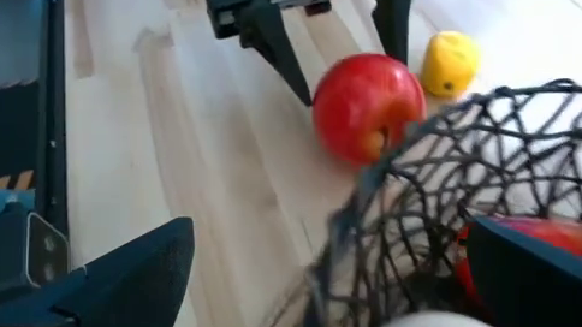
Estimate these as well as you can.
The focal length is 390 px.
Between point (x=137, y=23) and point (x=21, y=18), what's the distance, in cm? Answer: Estimated: 164.9 centimetres.
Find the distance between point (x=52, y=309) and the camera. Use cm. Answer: I'd say 5.9 centimetres.
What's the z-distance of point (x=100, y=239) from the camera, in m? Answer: Its depth is about 0.248 metres.
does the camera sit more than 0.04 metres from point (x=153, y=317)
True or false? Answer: True
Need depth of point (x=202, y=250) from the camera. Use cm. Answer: It's roughly 24.8 centimetres from the lens.
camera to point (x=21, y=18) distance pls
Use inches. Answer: It's roughly 65.2 inches from the lens.
